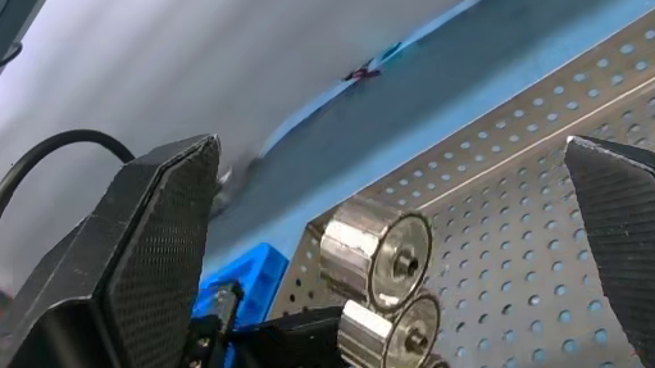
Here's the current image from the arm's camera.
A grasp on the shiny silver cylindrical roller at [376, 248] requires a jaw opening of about 3.7cm.
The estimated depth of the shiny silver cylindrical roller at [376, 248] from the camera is 15.7cm.
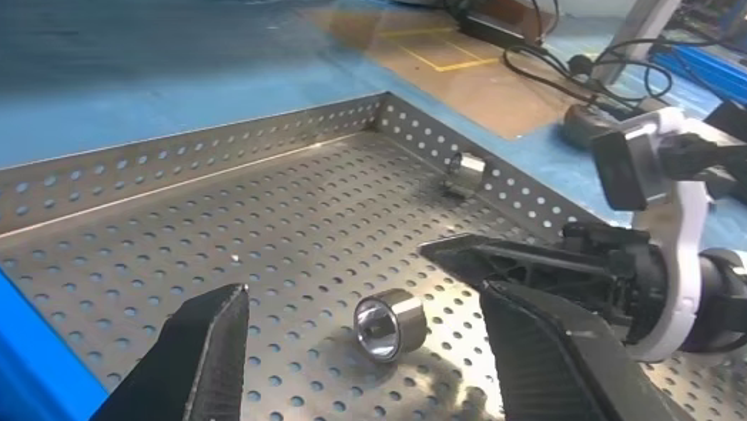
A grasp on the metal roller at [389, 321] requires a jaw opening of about 3.7cm.
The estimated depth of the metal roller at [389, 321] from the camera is 31.9cm.
